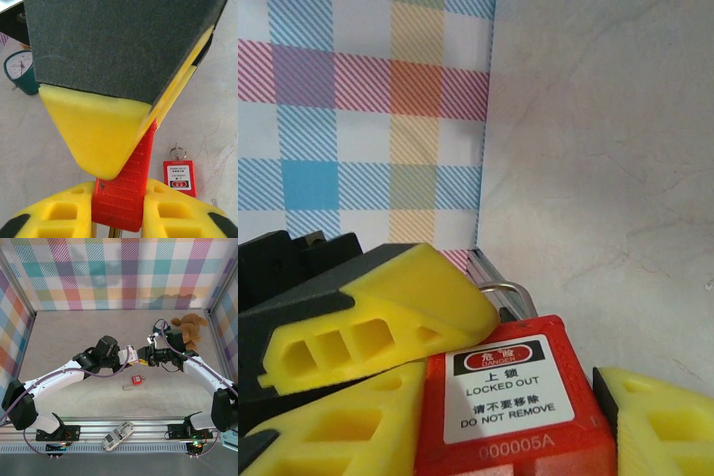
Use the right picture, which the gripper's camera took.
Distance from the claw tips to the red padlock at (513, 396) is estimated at 0.9cm.
